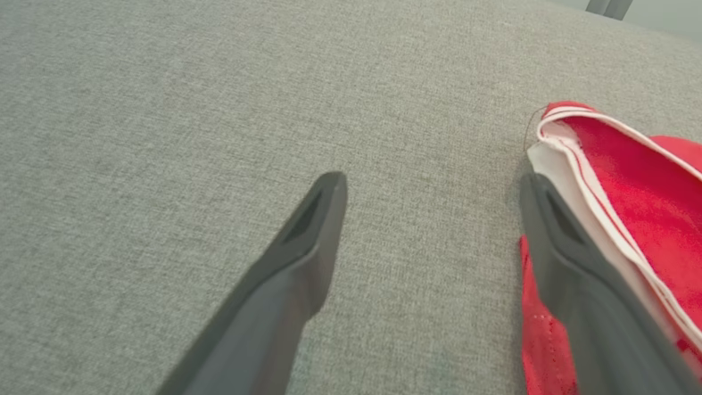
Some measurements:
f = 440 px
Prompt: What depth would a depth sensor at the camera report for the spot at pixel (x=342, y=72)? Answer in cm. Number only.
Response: 23.9

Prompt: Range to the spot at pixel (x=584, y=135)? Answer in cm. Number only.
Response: 18.0

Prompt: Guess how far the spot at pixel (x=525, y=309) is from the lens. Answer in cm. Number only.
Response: 15.4

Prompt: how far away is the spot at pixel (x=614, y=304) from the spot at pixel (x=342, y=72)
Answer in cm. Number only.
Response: 19.7

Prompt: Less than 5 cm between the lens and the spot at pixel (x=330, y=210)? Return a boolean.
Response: false

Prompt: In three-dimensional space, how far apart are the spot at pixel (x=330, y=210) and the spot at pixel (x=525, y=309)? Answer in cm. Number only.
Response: 9.5

